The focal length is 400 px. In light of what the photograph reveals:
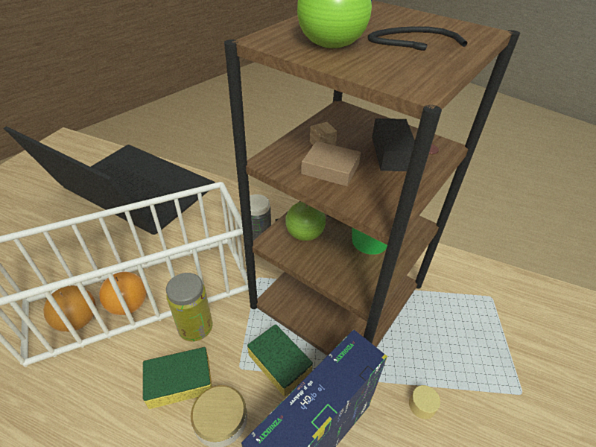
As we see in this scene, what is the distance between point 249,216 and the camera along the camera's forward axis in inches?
24.58

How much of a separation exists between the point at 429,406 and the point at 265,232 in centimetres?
38.5

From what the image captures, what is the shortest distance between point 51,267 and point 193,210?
32.6 cm

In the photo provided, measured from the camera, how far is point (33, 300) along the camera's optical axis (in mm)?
789

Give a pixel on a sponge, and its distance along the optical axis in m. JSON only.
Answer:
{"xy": [175, 378], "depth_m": 0.654}

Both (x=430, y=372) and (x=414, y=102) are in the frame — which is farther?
(x=430, y=372)

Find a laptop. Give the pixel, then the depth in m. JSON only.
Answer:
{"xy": [129, 175], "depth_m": 1.072}

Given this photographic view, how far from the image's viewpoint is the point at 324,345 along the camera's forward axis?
729 mm

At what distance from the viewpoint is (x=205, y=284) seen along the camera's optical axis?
2.749 feet

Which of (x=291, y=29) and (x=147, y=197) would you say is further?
(x=147, y=197)

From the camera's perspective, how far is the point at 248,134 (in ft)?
9.373

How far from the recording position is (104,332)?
2.395ft

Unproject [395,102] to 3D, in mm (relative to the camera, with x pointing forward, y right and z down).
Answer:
(368, 88, -110)

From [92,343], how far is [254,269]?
0.327 m

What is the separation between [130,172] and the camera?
1081 millimetres

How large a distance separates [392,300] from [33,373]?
659 millimetres

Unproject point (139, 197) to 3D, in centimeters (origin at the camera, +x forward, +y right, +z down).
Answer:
(101.0, -39.6, -6.6)

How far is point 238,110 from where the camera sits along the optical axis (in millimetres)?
498

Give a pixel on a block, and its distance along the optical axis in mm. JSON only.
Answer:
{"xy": [392, 144], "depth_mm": 550}

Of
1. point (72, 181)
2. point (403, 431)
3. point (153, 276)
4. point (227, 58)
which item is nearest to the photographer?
point (227, 58)
